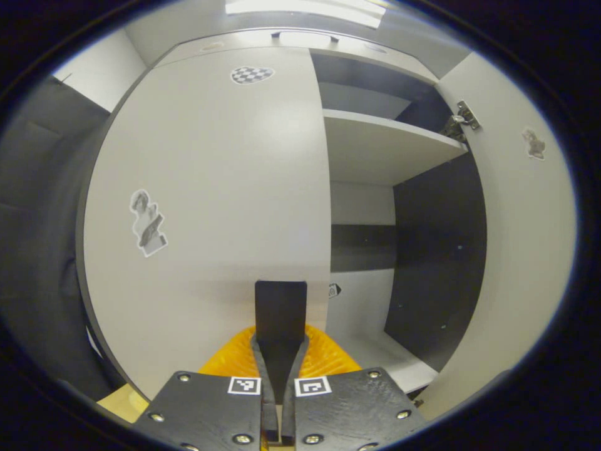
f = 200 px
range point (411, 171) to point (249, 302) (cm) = 40.2
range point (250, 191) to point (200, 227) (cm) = 5.4
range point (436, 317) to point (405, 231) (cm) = 24.1
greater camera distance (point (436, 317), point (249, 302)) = point (436, 317)
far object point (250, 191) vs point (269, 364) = point (250, 191)
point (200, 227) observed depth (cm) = 14.9
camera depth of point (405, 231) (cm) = 44.2
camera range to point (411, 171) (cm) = 36.1
